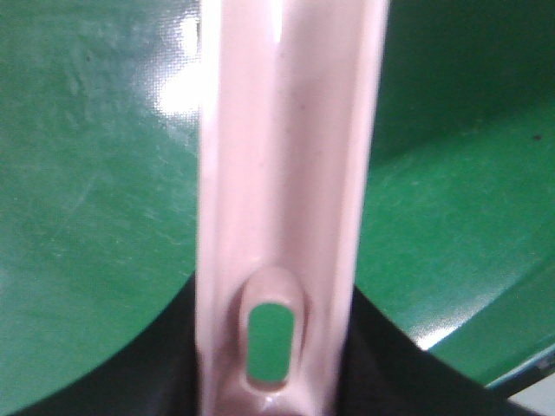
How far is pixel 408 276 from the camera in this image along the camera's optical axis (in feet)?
0.646

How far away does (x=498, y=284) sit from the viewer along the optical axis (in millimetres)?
192

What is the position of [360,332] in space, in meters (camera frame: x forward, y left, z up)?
(0.082, -0.018, -0.027)

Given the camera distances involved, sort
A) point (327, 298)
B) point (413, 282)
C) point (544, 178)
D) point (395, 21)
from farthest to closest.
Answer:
point (413, 282) → point (544, 178) → point (395, 21) → point (327, 298)

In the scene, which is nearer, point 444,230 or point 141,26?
point 141,26

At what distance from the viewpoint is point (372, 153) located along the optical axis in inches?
6.57

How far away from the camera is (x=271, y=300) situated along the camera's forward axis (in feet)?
0.316

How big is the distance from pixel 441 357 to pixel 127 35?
0.211 metres

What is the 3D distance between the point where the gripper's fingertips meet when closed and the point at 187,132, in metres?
0.081

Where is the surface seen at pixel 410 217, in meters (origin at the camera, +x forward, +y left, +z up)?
(0.180, -0.061, -0.011)

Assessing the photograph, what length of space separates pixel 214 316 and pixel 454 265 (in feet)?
0.455

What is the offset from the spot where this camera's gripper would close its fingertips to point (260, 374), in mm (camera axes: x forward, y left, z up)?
(109, 2, -67)

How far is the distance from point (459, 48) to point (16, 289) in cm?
24.6

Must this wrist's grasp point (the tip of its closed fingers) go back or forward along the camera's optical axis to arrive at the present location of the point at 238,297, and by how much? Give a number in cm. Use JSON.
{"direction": "back", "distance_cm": 2.5}

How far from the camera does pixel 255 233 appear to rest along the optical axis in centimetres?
11.0

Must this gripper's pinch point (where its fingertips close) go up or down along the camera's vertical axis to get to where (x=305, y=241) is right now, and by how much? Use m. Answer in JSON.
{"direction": "up", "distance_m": 0.018}

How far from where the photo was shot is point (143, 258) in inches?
8.44

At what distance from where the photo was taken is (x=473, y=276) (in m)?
0.191

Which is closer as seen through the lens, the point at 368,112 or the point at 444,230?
the point at 368,112

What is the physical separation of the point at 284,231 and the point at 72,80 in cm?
11.1

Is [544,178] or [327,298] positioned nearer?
[327,298]

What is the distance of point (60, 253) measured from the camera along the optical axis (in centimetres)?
22.0

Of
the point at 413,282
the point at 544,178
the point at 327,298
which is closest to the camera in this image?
the point at 327,298

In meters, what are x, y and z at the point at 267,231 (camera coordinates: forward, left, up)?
(0.111, -0.001, -0.010)

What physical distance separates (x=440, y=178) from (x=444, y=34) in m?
0.054

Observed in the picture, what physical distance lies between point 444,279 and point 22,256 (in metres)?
0.209

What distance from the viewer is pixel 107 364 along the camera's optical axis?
0.074m
